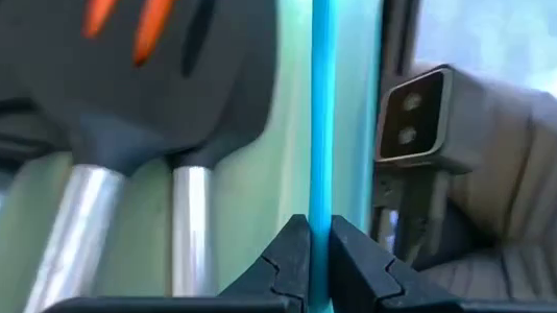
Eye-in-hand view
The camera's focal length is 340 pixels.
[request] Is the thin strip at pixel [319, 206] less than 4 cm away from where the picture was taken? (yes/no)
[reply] No
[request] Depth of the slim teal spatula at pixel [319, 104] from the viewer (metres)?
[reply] Around 0.096 m.
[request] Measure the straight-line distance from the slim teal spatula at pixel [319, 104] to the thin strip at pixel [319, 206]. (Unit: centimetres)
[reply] I get 2.9 cm.
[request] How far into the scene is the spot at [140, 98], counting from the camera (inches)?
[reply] Estimated at 5.1 in.
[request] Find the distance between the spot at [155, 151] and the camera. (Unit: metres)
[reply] 0.128 m.
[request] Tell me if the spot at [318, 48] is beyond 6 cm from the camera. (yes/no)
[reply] Yes
